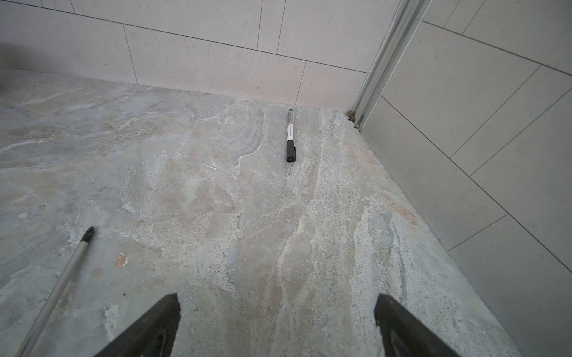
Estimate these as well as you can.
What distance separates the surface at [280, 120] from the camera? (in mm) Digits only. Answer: 367
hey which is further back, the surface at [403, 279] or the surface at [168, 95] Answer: surface at [168, 95]
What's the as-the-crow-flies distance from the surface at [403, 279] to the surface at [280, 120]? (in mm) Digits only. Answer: 287
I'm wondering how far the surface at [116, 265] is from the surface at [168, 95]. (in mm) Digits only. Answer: 288
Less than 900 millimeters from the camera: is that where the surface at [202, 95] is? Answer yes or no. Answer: Yes.
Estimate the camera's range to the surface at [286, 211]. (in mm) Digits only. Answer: 224
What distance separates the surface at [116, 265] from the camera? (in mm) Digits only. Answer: 157
